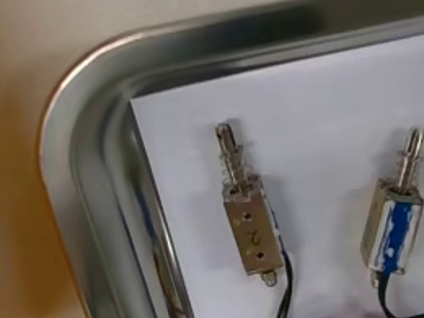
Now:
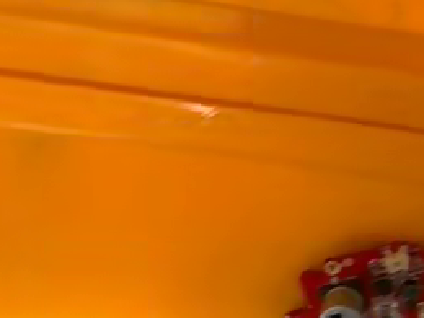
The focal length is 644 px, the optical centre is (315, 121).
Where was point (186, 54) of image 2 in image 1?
out of view
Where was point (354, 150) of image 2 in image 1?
out of view
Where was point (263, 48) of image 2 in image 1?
out of view
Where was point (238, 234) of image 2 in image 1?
out of view
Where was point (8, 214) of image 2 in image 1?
out of view
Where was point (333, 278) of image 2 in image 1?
out of view
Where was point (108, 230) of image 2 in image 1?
out of view
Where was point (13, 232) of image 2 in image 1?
out of view
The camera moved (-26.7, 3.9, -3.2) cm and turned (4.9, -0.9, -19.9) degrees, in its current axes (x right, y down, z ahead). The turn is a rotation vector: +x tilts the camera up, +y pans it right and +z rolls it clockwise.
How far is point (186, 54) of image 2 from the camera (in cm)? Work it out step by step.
In image 1: out of view, so can't triangulate
Depth ≈ 17.5 cm
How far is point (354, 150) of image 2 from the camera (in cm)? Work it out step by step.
In image 1: out of view, so can't triangulate
Depth ≈ 18.3 cm
